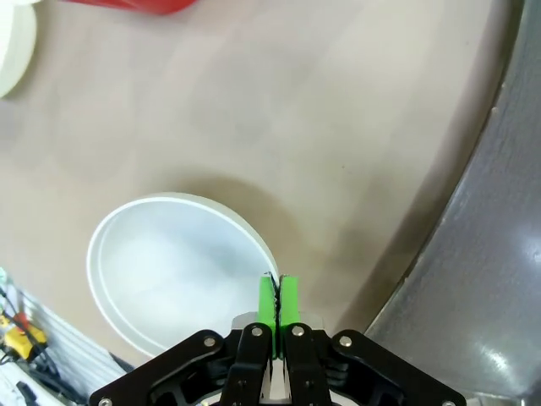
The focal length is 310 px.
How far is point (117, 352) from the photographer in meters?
0.26

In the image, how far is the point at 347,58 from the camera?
0.515 feet

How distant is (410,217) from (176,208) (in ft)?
0.46

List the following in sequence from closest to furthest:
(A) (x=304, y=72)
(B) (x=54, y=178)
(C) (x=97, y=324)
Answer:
(A) (x=304, y=72)
(B) (x=54, y=178)
(C) (x=97, y=324)

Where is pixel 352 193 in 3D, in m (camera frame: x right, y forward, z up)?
(0.046, 0.180, 0.010)

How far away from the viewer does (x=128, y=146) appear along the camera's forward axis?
7.66 inches

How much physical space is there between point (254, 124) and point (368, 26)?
90 mm

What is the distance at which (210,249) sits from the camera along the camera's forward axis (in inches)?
6.92

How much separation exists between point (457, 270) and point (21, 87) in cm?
38.7

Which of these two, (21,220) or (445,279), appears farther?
(21,220)

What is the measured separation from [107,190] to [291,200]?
138 millimetres

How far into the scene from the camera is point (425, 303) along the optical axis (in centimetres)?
19.2

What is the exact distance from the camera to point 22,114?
0.661 ft

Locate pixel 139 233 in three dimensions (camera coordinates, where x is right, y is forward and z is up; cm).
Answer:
(-8.0, 16.9, -1.4)

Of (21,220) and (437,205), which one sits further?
(21,220)

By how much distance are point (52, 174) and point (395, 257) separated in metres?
0.28

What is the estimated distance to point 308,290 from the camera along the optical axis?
205 mm

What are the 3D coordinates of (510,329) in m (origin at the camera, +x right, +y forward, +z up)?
(0.197, 0.188, -0.100)

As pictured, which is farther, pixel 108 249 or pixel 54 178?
pixel 54 178

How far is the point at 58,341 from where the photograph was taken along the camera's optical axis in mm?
512

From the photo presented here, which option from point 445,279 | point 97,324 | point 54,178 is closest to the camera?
point 445,279

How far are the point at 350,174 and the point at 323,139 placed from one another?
0.085ft

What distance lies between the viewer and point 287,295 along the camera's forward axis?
127mm
